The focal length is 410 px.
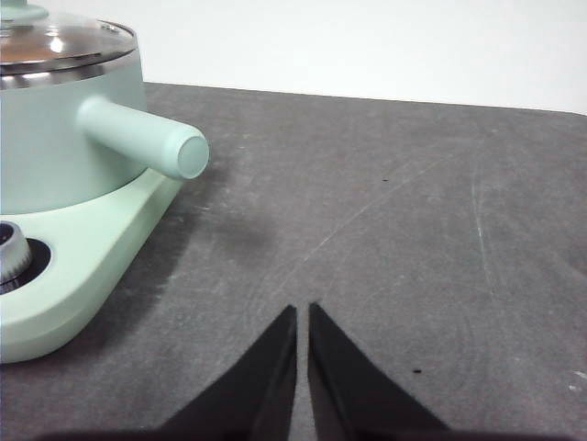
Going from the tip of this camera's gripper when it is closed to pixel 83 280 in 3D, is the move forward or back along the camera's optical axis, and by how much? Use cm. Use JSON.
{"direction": "forward", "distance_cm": 9.9}

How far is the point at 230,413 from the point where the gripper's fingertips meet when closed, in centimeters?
5.5

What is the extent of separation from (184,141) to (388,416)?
18.8 cm

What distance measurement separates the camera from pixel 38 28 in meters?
0.27

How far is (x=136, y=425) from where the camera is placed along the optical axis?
0.21 meters

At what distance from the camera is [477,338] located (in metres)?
0.27

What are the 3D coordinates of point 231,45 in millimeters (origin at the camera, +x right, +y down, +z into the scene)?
(-112, -281, 672)

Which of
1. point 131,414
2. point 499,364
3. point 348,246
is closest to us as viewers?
point 131,414

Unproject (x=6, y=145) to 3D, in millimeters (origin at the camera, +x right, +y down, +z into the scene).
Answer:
(-173, -43, 243)

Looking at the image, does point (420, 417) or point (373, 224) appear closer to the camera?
point (420, 417)

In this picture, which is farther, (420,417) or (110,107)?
(110,107)

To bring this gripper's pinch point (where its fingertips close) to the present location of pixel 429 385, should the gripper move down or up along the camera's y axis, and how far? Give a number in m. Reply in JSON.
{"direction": "down", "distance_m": 0.067}

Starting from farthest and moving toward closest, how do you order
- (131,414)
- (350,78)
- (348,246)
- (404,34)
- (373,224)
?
1. (350,78)
2. (404,34)
3. (373,224)
4. (348,246)
5. (131,414)

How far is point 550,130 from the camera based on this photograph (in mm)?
606

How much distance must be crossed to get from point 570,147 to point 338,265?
42.2 centimetres

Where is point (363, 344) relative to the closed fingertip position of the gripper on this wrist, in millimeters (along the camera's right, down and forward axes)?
(39, 50, 141)

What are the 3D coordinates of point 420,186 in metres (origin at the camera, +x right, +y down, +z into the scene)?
(0.128, -0.036, 0.444)

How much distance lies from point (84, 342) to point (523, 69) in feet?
2.26

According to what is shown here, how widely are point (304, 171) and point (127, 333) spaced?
26.0cm

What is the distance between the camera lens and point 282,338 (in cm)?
9.8

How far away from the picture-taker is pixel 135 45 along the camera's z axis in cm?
29.7

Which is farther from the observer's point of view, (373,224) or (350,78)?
(350,78)

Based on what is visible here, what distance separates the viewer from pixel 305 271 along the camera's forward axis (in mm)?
320

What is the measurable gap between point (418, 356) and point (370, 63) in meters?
0.53

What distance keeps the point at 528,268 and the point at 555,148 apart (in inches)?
11.62

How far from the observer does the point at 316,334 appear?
10.0 centimetres

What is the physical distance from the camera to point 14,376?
0.759 feet
